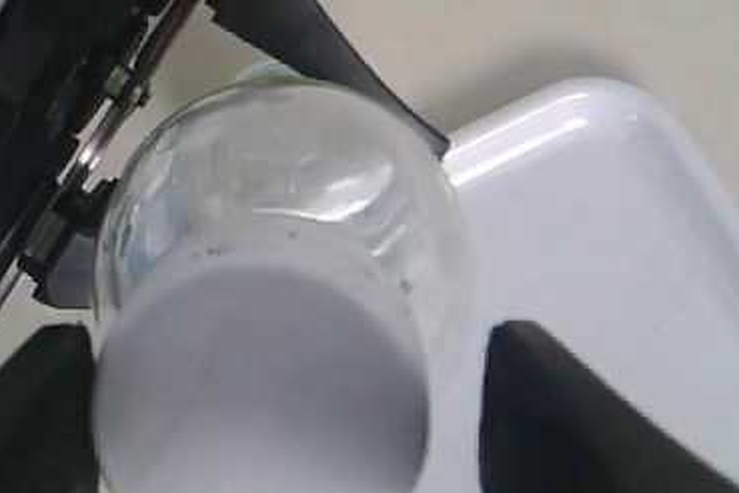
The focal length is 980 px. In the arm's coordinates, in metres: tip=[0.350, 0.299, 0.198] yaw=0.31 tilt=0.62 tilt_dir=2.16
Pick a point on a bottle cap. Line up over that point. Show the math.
Bottle cap: pixel (261, 423)
Where the gripper would land: (294, 401)
Error right in the image ≈ 0.000 m
Error up in the image ≈ -0.001 m
Image right, in the arm's axes = (cos(yaw), sin(yaw)) = (cos(0.31), sin(0.31)) = (0.952, 0.305)
Image up, in the arm's axes = (-sin(yaw), cos(yaw)) = (-0.305, 0.952)
Move = error right × image right + error up × image up = 0.000 × (0.952, 0.305) + (-0.001) × (-0.305, 0.952) = (0.000, -0.001) m
Goal = tip + move = (0.350, 0.299) + (0.000, -0.001) = (0.350, 0.298) m
Distance to move = √(0.000² + (-0.001)²) = 0.001 m
Lined up already (within 0.02 m)? 0.001 < 0.02, so yes
